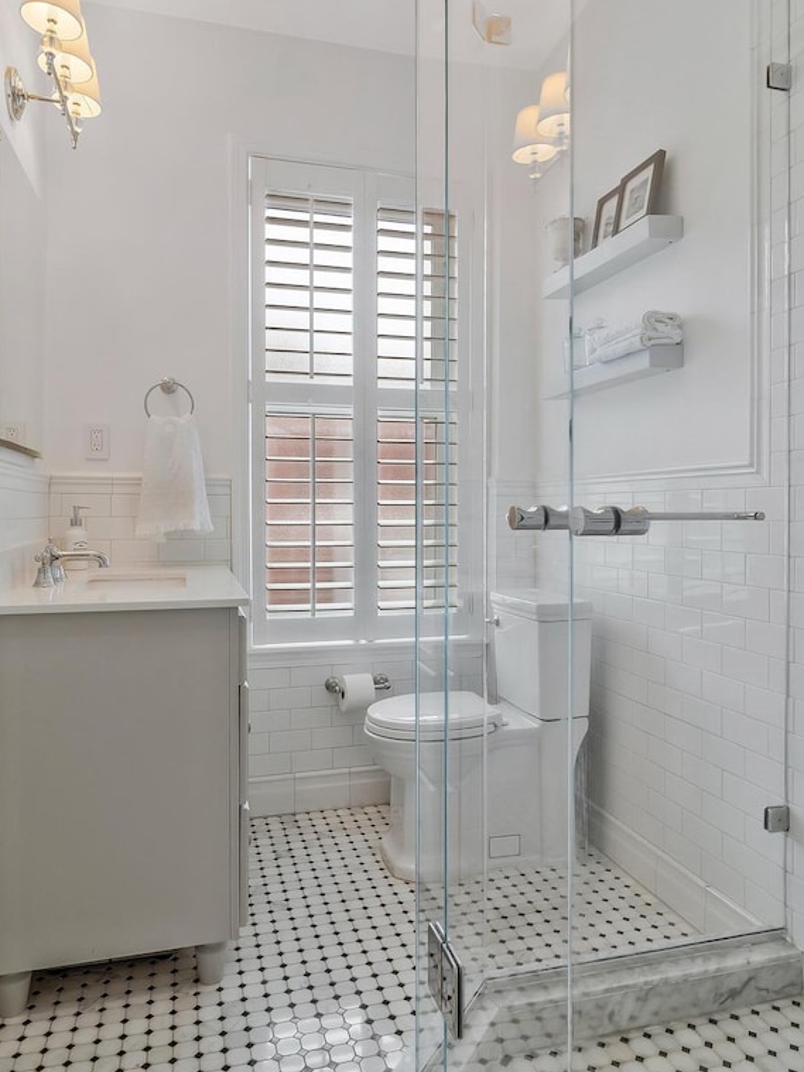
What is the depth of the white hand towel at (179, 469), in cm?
237.1
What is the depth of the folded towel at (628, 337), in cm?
122.9
